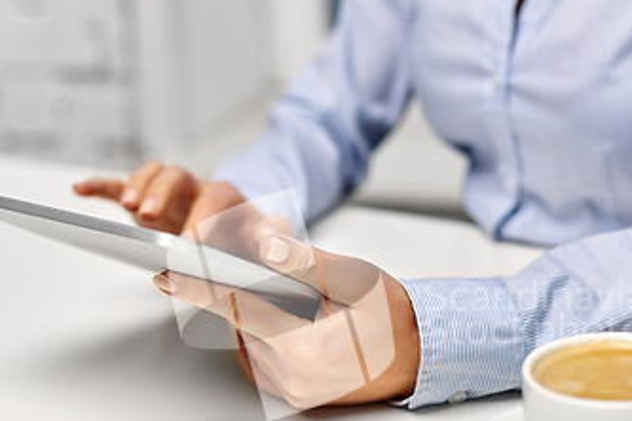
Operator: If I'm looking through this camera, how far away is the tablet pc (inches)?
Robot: About 26.4 inches.
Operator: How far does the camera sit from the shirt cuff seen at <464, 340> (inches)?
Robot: 30.0 inches or so.
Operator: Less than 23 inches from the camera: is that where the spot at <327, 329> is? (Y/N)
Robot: N.
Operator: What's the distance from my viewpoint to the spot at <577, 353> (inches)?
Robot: The spot at <577, 353> sits about 25.6 inches away.
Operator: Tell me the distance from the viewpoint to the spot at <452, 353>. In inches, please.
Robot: 29.6 inches or so.
